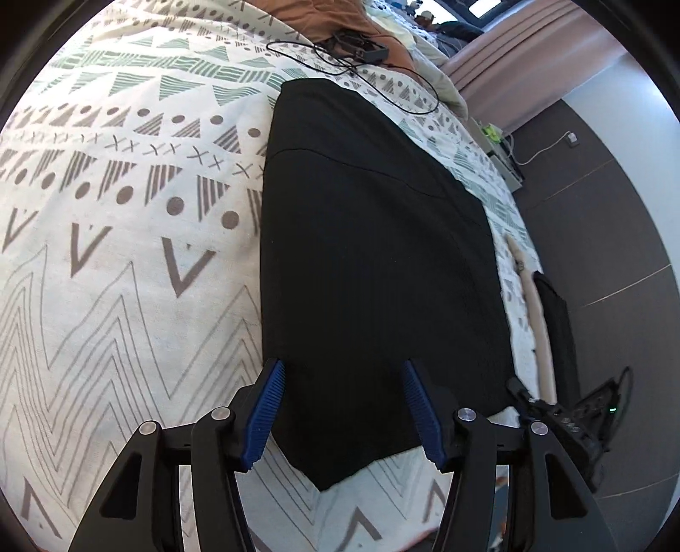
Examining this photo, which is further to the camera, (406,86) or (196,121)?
(406,86)

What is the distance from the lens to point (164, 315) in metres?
0.132

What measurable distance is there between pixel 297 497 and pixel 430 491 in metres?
0.130

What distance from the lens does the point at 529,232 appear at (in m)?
1.315

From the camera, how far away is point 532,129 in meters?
1.207

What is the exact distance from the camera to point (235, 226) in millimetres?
182

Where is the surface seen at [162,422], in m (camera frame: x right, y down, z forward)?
(-0.100, 0.072, 0.108)

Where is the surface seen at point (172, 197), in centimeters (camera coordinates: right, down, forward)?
(-12.8, -7.4, 15.8)

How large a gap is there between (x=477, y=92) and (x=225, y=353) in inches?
72.90

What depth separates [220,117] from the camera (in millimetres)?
213

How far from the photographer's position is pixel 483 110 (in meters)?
1.219

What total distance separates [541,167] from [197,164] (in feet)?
6.291

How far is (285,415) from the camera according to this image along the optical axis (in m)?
0.133

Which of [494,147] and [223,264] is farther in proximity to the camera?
[494,147]

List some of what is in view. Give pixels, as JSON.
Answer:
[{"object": "black ribbed fabric garment", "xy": [374, 263]}]

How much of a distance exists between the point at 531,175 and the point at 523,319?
1541mm

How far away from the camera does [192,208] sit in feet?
0.545

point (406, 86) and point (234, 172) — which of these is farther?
point (406, 86)
